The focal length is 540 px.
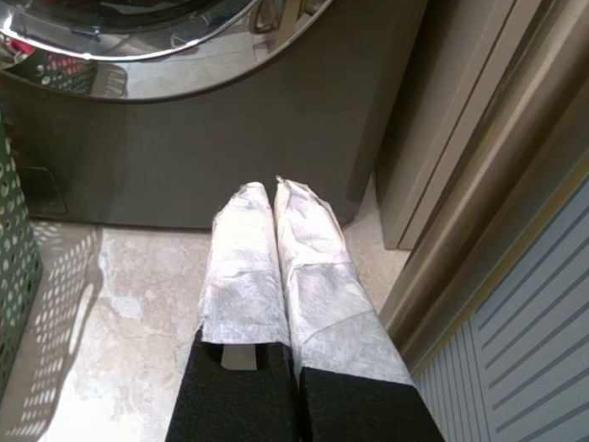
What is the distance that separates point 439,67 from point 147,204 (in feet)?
1.483

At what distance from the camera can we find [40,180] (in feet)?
2.535

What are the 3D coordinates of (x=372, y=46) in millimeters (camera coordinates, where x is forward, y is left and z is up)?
(604, -82, 191)

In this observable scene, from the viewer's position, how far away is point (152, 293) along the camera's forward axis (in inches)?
32.27

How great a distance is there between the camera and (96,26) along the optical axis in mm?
563

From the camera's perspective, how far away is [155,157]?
0.724 meters

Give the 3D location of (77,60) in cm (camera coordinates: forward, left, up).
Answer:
(56.4, 23.6, 17.6)

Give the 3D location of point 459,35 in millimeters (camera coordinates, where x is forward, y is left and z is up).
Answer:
(622, -179, 205)

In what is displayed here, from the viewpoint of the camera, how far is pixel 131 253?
85.7cm

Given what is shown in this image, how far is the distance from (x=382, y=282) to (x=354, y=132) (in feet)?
0.902

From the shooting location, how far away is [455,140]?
2.299ft

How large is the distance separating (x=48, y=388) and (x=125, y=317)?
5.72 inches

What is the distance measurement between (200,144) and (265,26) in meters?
0.206

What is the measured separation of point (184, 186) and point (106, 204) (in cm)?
14.0

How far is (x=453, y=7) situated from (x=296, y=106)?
0.670ft

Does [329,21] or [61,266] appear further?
[61,266]

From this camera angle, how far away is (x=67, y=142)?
702 mm

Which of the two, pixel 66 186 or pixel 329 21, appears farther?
pixel 66 186

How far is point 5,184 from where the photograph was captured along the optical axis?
60.6 cm

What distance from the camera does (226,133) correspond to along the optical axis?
689 mm
